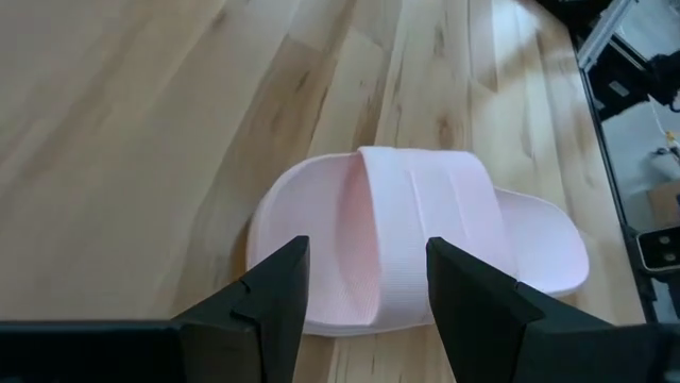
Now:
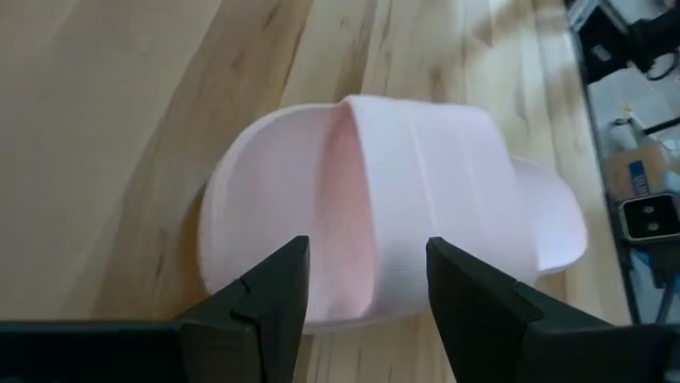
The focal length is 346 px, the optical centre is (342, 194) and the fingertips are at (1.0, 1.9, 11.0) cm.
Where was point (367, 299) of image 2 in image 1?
[374, 309]
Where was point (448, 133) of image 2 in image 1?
[442, 175]
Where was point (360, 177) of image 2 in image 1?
[369, 212]
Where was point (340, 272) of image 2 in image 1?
[353, 287]
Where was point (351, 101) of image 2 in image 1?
[363, 151]
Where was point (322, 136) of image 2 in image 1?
[341, 179]
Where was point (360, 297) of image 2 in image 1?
[369, 307]
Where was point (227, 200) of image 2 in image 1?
[267, 230]
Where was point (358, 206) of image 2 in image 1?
[368, 235]
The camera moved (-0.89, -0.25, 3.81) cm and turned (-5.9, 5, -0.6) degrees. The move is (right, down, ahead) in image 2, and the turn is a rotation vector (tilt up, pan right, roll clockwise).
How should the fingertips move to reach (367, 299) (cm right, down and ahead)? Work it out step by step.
Match in image 1: (374, 309)
Lens distortion: small
Without the rotation = (374, 309) rotated by (5.9, -5, 0.6) degrees = (342, 270)
Shift in y = 270 - 299 = -29 px
Pixels from centre = 270 - 194 = 76 px
Depth = (focal length * move down - pixels from centre * move ahead) / shift = (346 * (-0.25) - 76 * 3.81) / (-29) = (-86.5 - 289.56) / (-29) = -376.06 / (-29) = 13.0 cm
Right of the camera = (x - centre x) * depth / focal length = (367 - 342) * 13.0 / 346 = 0.9 cm
Down from the camera = (y - centre y) * depth / focal length = (299 - 194) * 13.0 / 346 = 3.9 cm
From the fingertips = (right, down, depth) - fingertips = (0.9, 3.9, 13.0) - (1.0, 1.9, 11.0) = (-0.1, 2.0, 2.0) cm
Between the fingers? no
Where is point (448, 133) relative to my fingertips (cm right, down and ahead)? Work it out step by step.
Match in image 1: (442, 175)
Lens distortion: small
Without the rotation = (442, 175) rotated by (5.9, -5, 0.6) degrees = (411, 141)
Shift in x = 411 - 448 = -37 px
Pixels from centre = 411 - 342 = 69 px
Depth = (focal length * move right - pixels from centre * move ahead) / shift = (346 * (-0.89) - 69 * 3.81) / (-37) = (-307.94 - 262.89) / (-37) = -570.83 / (-37) = 15.4 cm
Right of the camera = (x - centre x) * depth / focal length = (448 - 342) * 15.4 / 346 = 4.7 cm
Down from the camera = (y - centre y) * depth / focal length = (133 - 194) * 15.4 / 346 = -2.7 cm
From the fingertips = (right, down, depth) - fingertips = (4.7, -2.7, 15.4) - (1.0, 1.9, 11.0) = (3.7, -4.6, 4.4) cm
Between the fingers? no
